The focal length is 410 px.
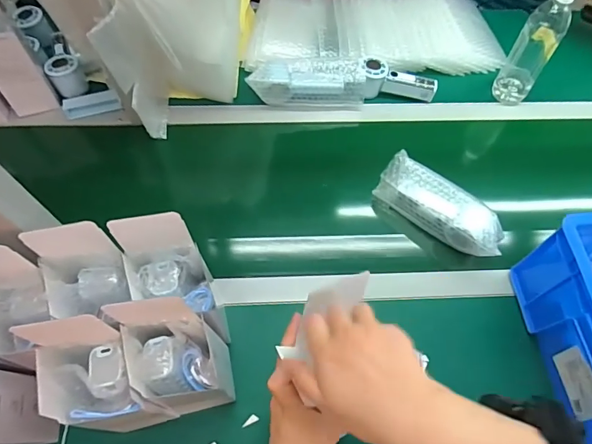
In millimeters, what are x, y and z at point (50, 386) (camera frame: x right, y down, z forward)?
(-224, 150, 389)

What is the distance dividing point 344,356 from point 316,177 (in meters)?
0.855

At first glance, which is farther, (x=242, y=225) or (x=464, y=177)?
(x=464, y=177)

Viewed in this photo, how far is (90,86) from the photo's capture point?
2.601ft

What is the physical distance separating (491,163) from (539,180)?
0.812ft

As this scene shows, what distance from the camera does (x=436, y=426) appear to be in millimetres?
262

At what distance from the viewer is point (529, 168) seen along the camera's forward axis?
1861 millimetres

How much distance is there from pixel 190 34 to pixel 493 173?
182.1cm

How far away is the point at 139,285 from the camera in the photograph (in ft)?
1.424

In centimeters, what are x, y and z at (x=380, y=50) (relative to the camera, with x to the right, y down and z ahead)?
(16.6, -33.7, 79.9)

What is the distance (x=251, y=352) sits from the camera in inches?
23.04

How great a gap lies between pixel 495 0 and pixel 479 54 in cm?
39.5

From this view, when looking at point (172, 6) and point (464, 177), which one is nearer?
point (172, 6)

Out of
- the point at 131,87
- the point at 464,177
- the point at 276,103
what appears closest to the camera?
the point at 131,87

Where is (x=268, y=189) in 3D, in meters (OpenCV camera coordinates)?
(-0.073, -0.088, 1.120)

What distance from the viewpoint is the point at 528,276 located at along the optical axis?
1.976ft

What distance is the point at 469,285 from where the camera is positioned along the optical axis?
66.5 cm

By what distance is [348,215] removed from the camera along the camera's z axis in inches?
45.61

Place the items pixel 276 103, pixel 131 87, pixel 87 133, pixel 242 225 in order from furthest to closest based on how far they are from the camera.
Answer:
1. pixel 242 225
2. pixel 87 133
3. pixel 276 103
4. pixel 131 87

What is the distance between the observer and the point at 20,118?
0.774m

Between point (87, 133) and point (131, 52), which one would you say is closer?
point (131, 52)

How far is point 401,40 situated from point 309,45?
0.183 meters

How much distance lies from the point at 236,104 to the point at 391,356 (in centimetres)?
60.6
